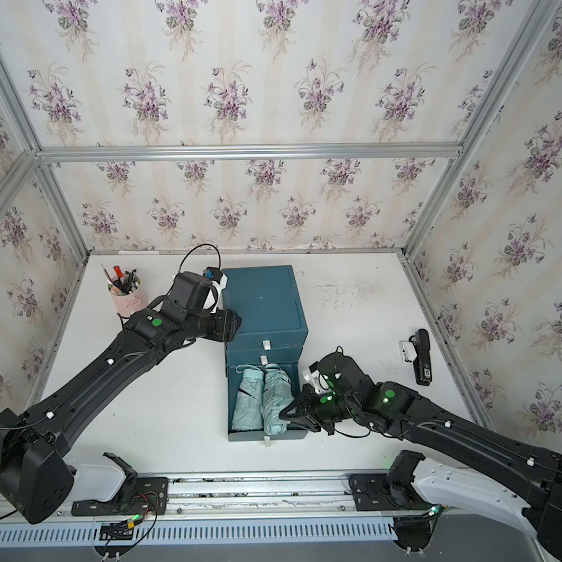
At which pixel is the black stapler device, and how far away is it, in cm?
(423, 366), 91.4 cm
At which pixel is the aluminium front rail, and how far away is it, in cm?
(309, 496), 76.3 cm
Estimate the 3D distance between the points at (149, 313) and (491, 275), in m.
0.91
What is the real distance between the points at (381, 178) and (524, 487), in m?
0.87
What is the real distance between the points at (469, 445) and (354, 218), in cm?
84.5
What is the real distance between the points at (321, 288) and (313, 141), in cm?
45.3
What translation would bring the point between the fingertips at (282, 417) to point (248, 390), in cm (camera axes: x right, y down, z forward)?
-7.1, -2.6, 10.4
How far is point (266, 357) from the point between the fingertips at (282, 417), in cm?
14.1
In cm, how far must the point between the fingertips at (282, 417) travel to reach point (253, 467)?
14.3
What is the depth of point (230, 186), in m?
1.08
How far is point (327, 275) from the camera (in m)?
1.18
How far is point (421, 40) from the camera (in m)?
0.80
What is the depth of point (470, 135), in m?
0.93
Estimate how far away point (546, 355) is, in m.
0.77
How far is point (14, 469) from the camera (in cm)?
42.7
